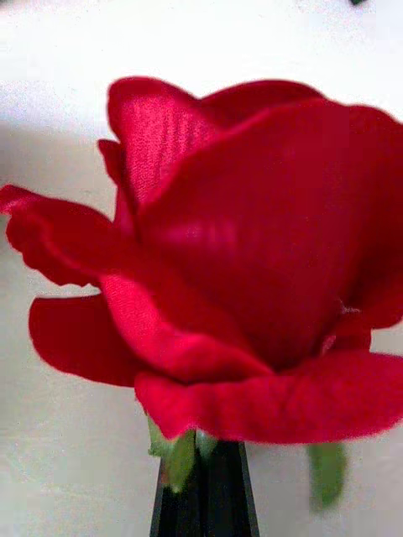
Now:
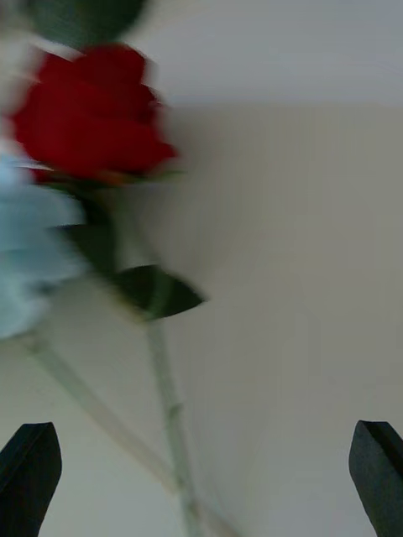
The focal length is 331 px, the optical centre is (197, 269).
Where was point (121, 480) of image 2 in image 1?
out of view
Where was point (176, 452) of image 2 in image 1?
out of view
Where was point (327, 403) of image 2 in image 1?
out of view
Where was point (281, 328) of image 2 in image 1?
out of view
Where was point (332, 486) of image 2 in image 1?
out of view
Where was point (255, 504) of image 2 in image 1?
out of view
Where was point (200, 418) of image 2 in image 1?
out of view
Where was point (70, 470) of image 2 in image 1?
out of view
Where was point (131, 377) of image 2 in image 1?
out of view
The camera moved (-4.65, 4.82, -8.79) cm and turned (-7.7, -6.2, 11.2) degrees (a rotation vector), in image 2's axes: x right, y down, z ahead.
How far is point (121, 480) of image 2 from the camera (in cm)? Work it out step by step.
In image 1: out of view, so can't triangulate
Estimated depth ≈ 22.0 cm
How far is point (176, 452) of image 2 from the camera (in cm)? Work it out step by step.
In image 1: out of view, so can't triangulate
Estimated depth ≈ 21.3 cm
